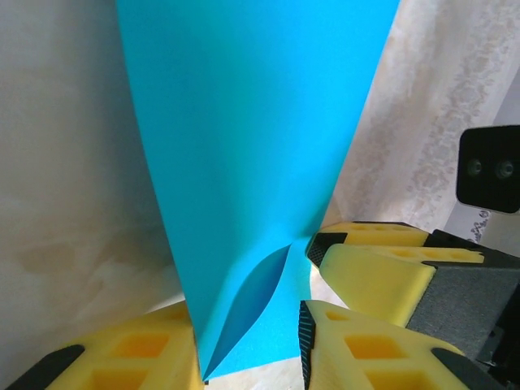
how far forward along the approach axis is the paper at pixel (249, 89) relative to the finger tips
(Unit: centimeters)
1.0 cm.
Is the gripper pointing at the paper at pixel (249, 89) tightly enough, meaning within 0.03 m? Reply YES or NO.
NO.
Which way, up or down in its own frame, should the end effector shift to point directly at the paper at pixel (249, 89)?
Up.
